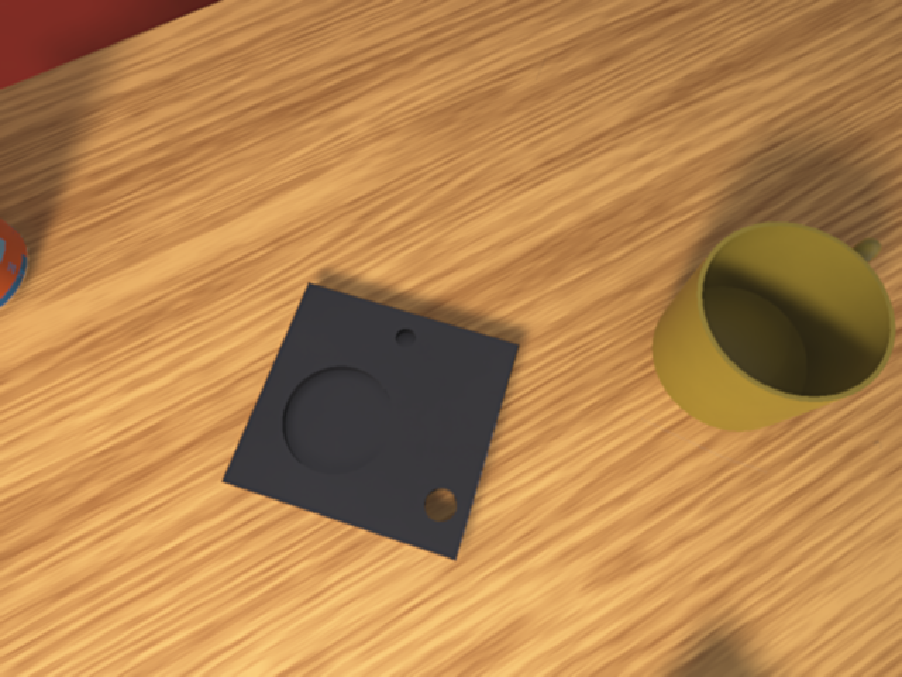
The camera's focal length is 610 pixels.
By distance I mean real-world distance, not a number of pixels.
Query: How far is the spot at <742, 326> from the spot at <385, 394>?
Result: 19.1 centimetres
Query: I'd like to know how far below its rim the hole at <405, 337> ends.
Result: 0.6 centimetres
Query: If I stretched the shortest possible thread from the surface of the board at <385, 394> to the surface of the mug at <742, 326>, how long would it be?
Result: 7.1 centimetres
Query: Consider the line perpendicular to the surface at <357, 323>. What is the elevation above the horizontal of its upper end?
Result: 90 deg
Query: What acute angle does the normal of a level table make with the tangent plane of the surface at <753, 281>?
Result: 2 deg
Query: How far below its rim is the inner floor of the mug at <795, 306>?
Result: 6.2 centimetres
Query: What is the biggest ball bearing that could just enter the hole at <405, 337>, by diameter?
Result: 1.0 centimetres
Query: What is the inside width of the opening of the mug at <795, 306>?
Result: 7.9 centimetres
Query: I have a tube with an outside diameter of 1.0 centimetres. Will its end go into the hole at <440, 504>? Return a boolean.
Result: true
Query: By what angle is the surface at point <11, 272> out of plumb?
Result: 0 deg
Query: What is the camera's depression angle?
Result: 70 deg
